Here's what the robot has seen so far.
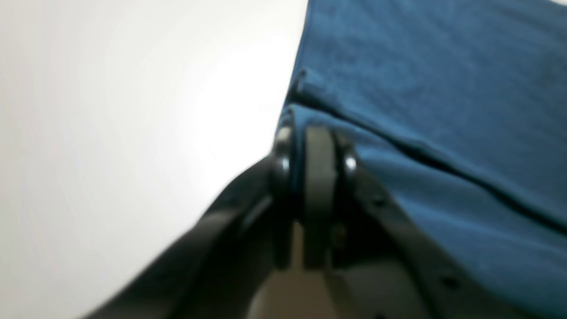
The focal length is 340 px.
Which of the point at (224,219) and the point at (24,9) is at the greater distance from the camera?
the point at (24,9)
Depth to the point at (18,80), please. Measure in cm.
~22.2cm
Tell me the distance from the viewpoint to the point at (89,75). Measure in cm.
~22.7cm
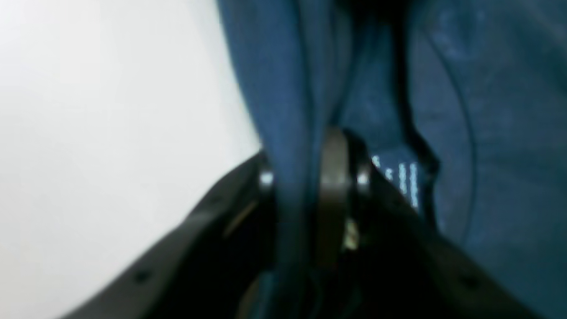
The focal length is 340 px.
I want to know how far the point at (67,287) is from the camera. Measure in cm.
~9.5cm
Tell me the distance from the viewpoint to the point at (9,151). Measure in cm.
~8.6cm
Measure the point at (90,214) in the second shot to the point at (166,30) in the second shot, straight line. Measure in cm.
~5.4cm
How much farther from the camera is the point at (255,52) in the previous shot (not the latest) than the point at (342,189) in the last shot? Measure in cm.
15.3cm
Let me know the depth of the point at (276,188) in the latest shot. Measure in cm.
~9.5cm
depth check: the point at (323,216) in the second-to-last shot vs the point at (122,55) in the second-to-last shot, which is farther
the point at (122,55) in the second-to-last shot
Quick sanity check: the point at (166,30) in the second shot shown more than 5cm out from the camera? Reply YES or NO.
YES
